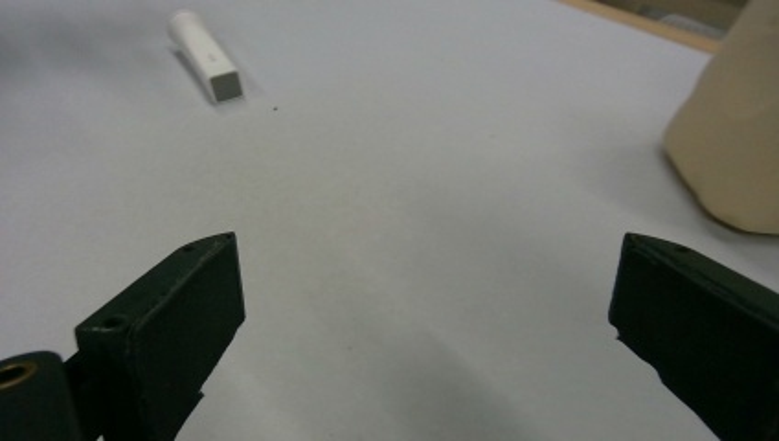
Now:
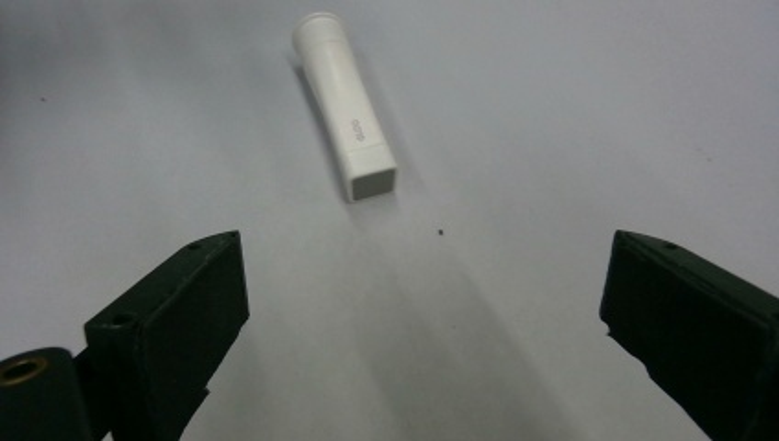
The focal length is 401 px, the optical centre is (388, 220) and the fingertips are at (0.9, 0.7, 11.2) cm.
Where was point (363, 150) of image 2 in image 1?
[216, 66]
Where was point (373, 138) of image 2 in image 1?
[222, 59]
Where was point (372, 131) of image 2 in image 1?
[220, 56]
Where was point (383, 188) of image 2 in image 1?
[235, 92]
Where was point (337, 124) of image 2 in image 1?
[198, 58]
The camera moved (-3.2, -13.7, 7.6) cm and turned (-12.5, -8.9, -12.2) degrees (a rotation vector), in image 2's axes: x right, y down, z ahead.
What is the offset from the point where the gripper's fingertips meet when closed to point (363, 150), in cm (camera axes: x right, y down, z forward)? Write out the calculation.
Match in image 1: (216, 66)
Lens distortion: small
Corrected for the turn = (216, 66) rotated by (12.5, 8.9, 12.2) degrees = (317, -64)
Parallax in y = -64 − 150 = -214 px
Pixels from centre = -64 − 220 = -284 px
Depth = (focal length × move down − pixels from centre × move ahead) ÷ parallax = (401 × (-13.7) − (-284) × 7.6) ÷ (-214) = (-5493.7 − (-2158.4)) ÷ (-214) = -3335.3 ÷ (-214) = 15.6 cm
Right of the camera = (x − centre x) × depth ÷ focal length = (363 − 388) × 15.6 ÷ 401 = -1.0 cm
Down from the camera = (y − centre y) × depth ÷ focal length = (150 − 220) × 15.6 ÷ 401 = -2.7 cm
From the fingertips = (right, down, depth) − fingertips = (-1.0, -2.7, 15.6) − (0.9, 0.7, 11.2) = (-1.9, -3.4, 4.4) cm
If I closed now, would that point be between the fingertips? no
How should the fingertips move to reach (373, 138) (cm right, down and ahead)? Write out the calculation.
Match in image 1: (222, 59)
Lens distortion: small
Corrected for the turn = (222, 59) rotated by (12.5, 8.9, 12.2) degrees = (324, -72)
Parallax in y = -72 − 138 = -210 px
Pixels from centre = -72 − 220 = -292 px
Depth = (focal length × move down − pixels from centre × move ahead) ÷ parallax = (401 × (-13.7) − (-292) × 7.6) ÷ (-210) = (-5493.7 − (-2219.2)) ÷ (-210) = -3274.5 ÷ (-210) = 15.6 cm
Right of the camera = (x − centre x) × depth ÷ focal length = (373 − 388) × 15.6 ÷ 401 = -0.6 cm
Down from the camera = (y − centre y) × depth ÷ focal length = (138 − 220) × 15.6 ÷ 401 = -3.2 cm
From the fingertips = (right, down, depth) − fingertips = (-0.6, -3.2, 15.6) − (0.9, 0.7, 11.2) = (-1.5, -3.9, 4.4) cm
If I closed now, would that point be between the fingertips? no
